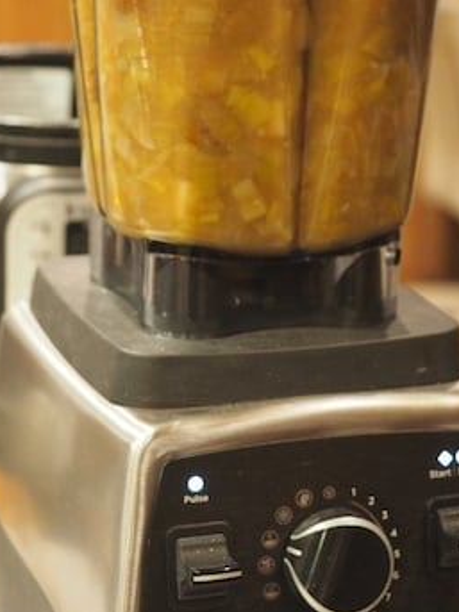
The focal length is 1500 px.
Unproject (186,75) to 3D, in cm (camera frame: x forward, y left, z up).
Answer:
(66, 2, 10)

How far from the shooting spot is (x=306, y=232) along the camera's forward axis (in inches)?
27.2

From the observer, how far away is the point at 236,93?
2.17 ft

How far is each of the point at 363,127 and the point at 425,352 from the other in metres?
0.11

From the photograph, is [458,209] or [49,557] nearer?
[49,557]

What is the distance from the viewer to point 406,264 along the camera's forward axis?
12.8 ft

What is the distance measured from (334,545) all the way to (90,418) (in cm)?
12

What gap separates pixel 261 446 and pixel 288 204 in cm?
11

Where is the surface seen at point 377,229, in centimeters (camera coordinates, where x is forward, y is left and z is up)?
(71, -7, 4)

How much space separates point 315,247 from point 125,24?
134mm

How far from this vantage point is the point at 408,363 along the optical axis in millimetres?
692

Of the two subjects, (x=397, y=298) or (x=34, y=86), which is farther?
(x=34, y=86)

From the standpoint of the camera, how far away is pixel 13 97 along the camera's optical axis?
3.77 feet

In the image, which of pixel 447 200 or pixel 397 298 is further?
pixel 447 200

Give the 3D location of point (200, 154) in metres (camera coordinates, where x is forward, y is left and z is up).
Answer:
(0.67, 0.01, 0.07)

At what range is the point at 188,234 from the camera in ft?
2.24

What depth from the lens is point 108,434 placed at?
65 centimetres

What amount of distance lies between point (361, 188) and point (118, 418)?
16 cm

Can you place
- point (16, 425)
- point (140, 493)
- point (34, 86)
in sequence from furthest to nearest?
point (34, 86)
point (16, 425)
point (140, 493)

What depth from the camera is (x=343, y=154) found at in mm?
688

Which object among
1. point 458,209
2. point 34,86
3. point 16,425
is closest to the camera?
point 16,425

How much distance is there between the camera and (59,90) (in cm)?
115

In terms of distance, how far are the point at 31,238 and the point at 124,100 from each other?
25 centimetres
